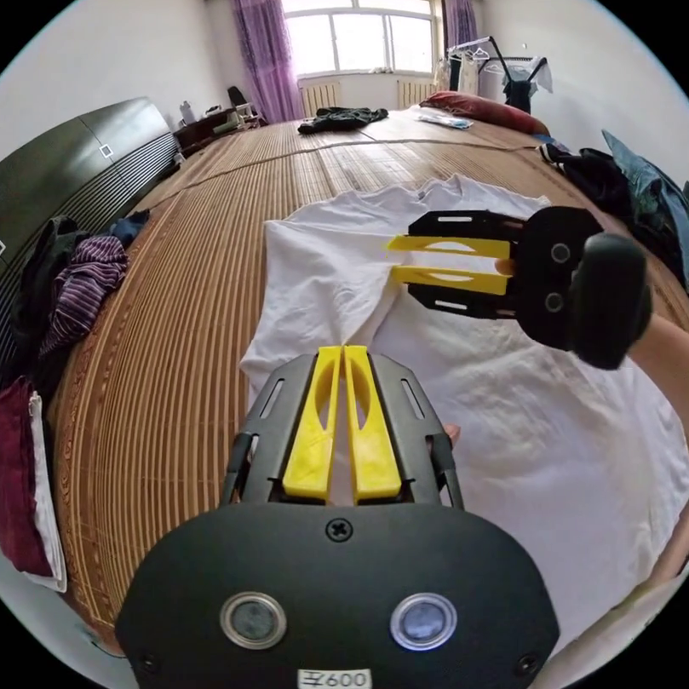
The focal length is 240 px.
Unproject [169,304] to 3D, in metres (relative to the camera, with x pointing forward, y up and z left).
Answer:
(0.601, 0.124, 0.529)

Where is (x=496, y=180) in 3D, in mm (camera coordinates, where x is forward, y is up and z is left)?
(841, 778, -723)

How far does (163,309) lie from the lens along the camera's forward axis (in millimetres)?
592

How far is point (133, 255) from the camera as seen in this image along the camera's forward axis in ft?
2.619

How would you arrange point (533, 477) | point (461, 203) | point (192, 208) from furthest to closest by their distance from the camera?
point (192, 208) > point (461, 203) > point (533, 477)

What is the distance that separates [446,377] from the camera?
424mm

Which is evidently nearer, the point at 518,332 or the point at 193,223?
the point at 518,332

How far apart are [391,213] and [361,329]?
0.493 metres

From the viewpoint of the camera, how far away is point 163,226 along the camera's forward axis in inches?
35.14

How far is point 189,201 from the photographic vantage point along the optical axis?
1.013 meters

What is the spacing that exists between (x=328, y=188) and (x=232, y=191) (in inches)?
20.49

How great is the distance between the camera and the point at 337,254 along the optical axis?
24.07 inches

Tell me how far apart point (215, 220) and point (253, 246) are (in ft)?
1.152

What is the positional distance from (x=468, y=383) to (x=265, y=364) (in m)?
0.391

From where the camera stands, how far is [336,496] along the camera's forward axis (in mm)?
332

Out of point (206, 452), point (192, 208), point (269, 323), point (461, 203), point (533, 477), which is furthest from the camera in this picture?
point (192, 208)

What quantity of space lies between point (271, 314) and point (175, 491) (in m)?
0.427

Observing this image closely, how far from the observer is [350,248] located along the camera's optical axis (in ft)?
2.032

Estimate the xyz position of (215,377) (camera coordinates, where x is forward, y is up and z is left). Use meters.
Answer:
(0.475, -0.072, 0.281)

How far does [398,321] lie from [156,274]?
0.856m

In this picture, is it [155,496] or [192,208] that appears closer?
[155,496]

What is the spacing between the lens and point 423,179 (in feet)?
2.767

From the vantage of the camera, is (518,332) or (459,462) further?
(518,332)
